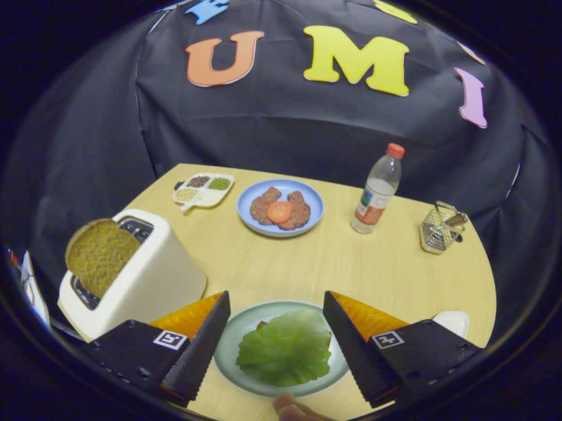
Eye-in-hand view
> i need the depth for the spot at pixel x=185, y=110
approx. 59.7 centimeters
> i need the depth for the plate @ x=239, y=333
approx. 22.1 centimeters
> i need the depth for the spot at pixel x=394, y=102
approx. 44.8 centimeters
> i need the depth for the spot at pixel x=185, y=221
approx. 44.0 centimeters
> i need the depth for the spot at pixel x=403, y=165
approx. 59.5 centimeters
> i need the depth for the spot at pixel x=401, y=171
approx. 61.2 centimeters
